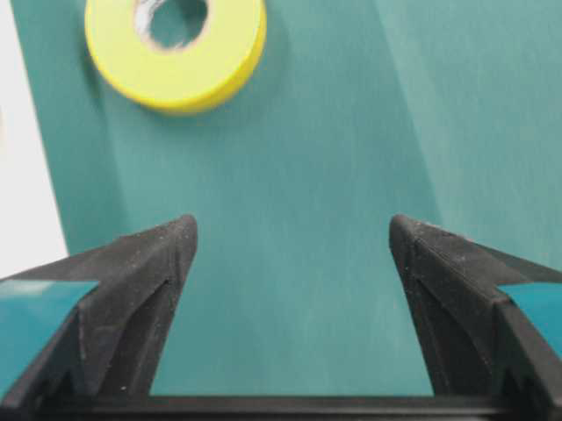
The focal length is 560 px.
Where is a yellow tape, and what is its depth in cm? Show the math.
Pixel: (190, 79)
Opposite edges: (91, 57), (260, 57)
Apparent span = 260 - 91 = 169 px
Actual span ≈ 7.1 cm
Distance = focal length * actual span / apparent span = 560 * 7.1 / 169 = 23.5 cm
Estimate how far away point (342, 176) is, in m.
0.24
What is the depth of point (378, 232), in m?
0.23
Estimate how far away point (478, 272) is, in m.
0.11
